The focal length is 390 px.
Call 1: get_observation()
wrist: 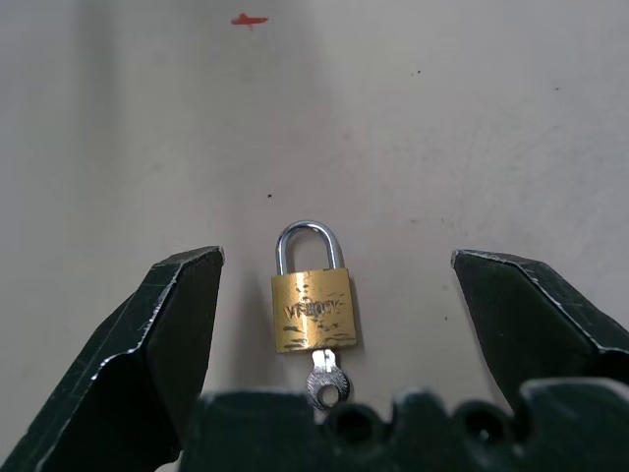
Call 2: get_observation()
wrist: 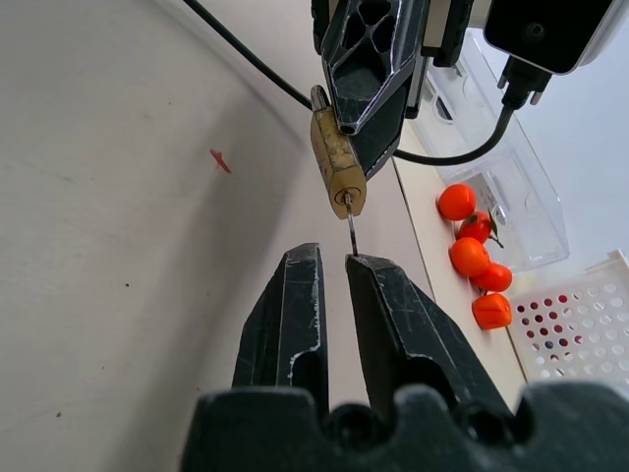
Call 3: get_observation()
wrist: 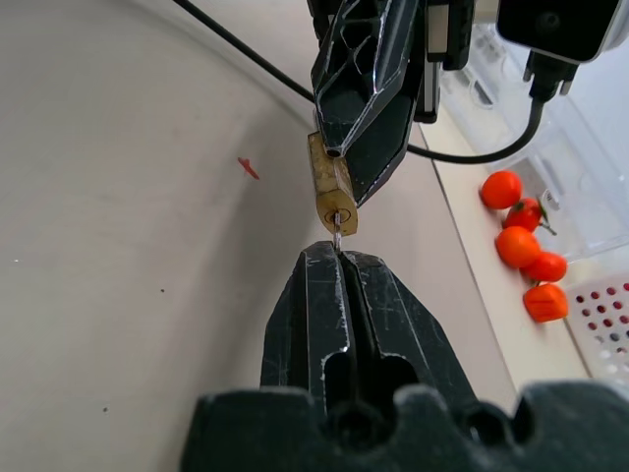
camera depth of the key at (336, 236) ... 10.2 cm.
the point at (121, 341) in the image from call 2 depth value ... 12.4 cm.
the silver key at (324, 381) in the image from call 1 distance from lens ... 10.0 cm.
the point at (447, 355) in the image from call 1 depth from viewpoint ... 10.0 cm.
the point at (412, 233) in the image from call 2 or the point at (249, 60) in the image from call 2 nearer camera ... The point at (249, 60) in the image from call 2.
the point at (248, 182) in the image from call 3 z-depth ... 20.4 cm.
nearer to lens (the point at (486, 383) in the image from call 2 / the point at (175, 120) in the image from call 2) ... The point at (486, 383) in the image from call 2.
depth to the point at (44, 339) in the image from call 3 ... 12.0 cm.
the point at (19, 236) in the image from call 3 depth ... 12.6 cm.
